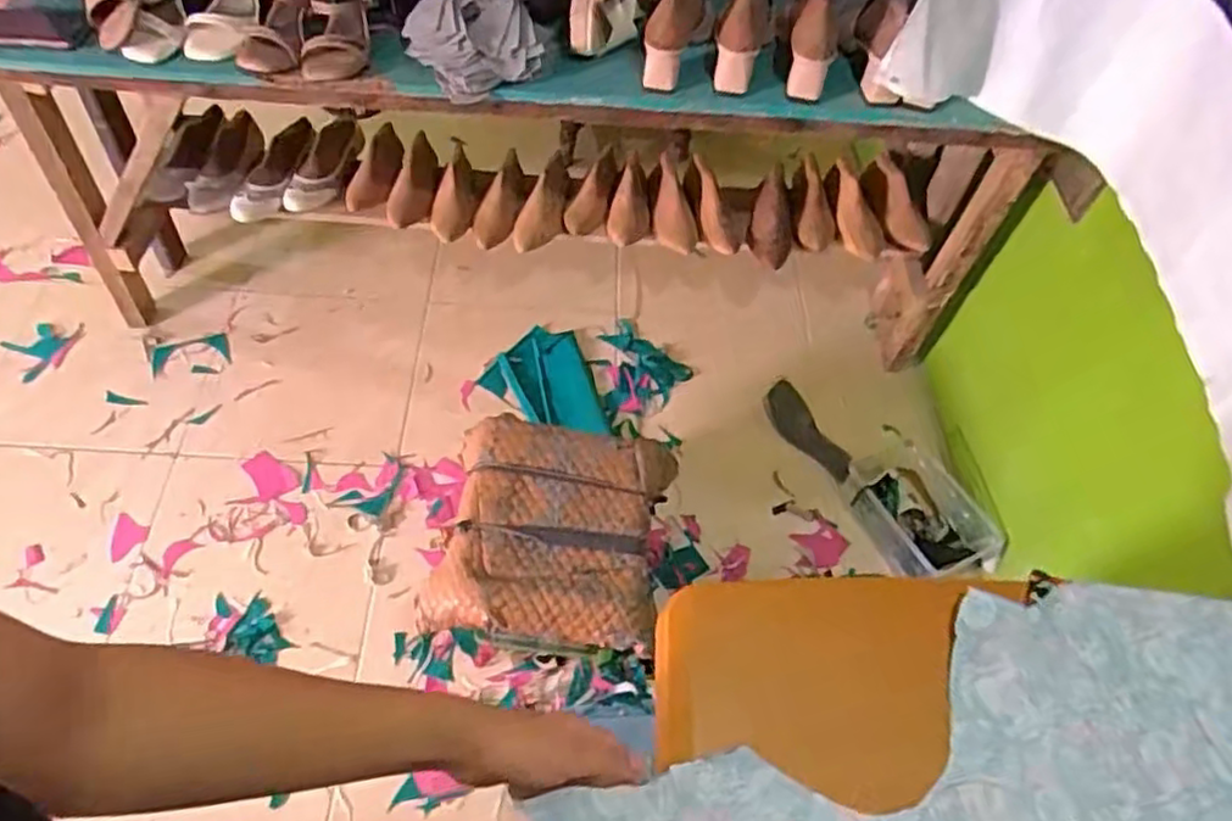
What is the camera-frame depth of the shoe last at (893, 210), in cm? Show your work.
Opposite edges: (876, 156), (921, 256)
Physical span across the view ~ 21.4 cm
Apparent span = sqrt((921 - 876)**2 + (256 - 156)**2) = 110 px
Focal length ~ 790 px
Distance from the camera = focal length * physical span / apparent span = 790 * 21.4 / 110 = 153.7 cm
